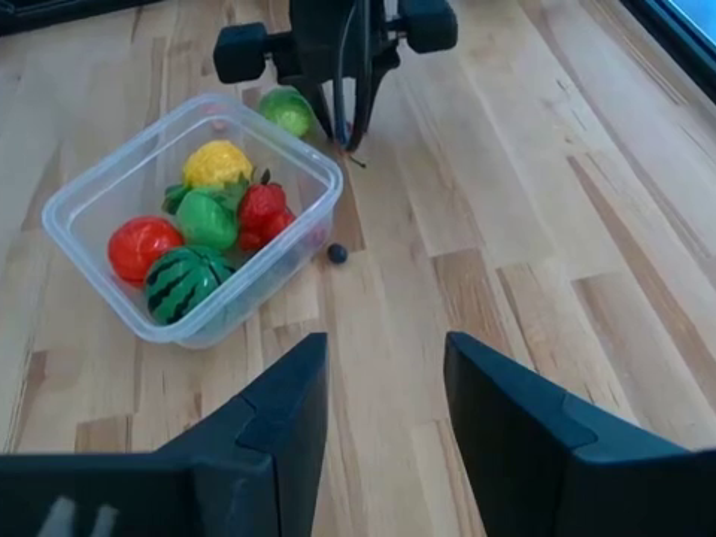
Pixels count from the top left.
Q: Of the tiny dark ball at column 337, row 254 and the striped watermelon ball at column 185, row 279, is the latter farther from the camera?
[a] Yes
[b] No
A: b
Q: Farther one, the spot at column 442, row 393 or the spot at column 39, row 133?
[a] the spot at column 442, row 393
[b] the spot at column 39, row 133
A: b
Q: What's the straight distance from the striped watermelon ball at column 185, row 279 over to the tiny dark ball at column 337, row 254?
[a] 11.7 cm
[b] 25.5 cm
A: a
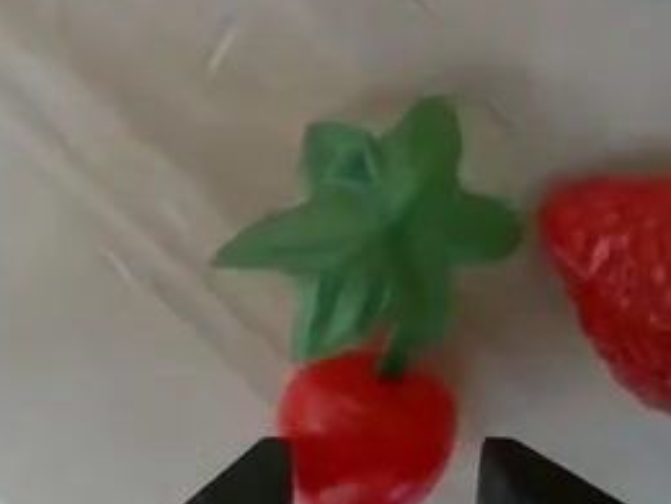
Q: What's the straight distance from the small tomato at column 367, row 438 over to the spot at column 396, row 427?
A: 0.4 cm.
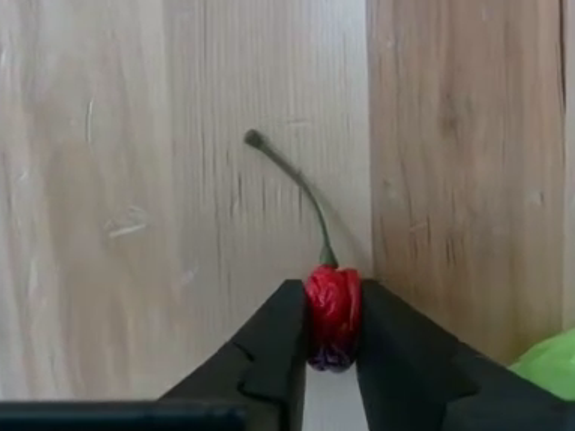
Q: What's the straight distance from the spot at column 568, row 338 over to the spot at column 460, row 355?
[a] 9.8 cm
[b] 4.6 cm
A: b
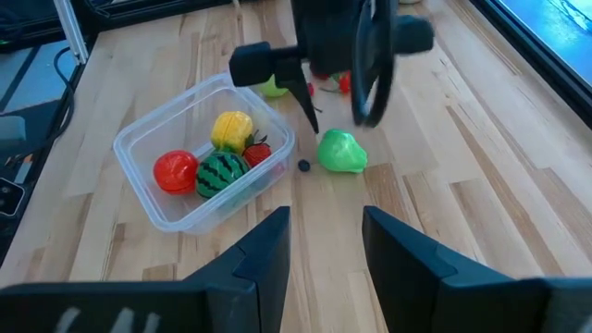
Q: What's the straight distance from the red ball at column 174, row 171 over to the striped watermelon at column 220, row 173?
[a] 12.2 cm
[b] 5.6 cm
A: b
